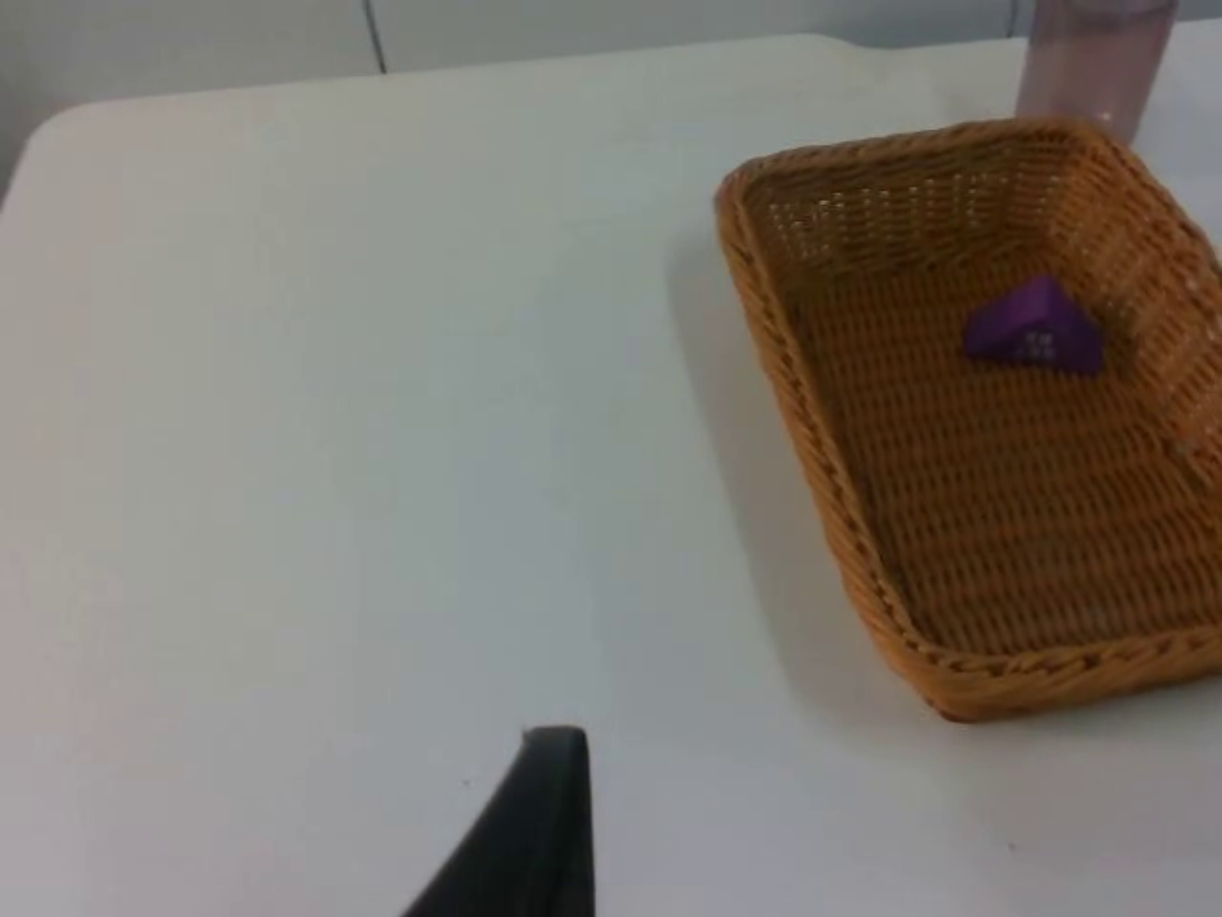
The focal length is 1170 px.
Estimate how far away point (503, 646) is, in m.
0.473
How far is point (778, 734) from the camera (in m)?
0.441
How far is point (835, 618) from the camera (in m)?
0.474
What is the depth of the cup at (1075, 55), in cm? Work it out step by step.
Real span ≈ 6.4 cm
Endpoints: (1030, 45), (1155, 73)
Span in the image = √((1155 - 1030)² + (73 - 45)²) = 128 px
Depth = focal length · real span / span in the image = 1170 · 6.4 / 128 = 58.5 cm
